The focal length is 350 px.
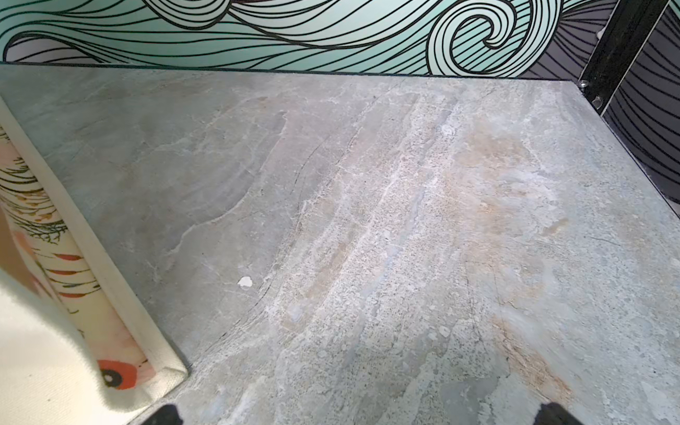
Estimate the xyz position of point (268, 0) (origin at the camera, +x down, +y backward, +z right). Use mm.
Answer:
(-216, -393, -78)

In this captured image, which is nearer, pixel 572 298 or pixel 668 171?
pixel 572 298

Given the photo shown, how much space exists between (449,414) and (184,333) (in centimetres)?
14.5

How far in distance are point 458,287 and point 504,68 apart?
32.0 cm

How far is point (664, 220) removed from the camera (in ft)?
0.88

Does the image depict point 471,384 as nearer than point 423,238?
Yes

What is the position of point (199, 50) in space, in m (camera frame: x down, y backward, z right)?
(-0.178, -0.426, -0.165)

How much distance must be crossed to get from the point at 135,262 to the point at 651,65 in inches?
18.81

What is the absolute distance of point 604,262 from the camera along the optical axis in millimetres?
236

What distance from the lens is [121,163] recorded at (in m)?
0.28

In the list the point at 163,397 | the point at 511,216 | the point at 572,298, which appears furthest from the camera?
the point at 511,216

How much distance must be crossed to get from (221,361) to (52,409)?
70 millimetres

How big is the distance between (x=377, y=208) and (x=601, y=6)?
35.3 centimetres

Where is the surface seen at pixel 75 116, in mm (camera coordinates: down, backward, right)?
(-77, -315, -229)

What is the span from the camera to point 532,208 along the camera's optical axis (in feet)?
0.87

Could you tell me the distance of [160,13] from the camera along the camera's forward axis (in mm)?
403

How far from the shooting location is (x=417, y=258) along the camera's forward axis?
231 millimetres

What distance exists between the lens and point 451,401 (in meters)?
0.17

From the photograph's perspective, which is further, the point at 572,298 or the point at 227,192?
the point at 227,192

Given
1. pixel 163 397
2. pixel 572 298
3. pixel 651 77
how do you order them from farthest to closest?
pixel 651 77 → pixel 572 298 → pixel 163 397

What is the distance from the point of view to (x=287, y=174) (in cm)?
27.9

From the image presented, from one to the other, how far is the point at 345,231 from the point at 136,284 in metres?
0.13

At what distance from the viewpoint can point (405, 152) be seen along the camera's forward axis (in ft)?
0.99
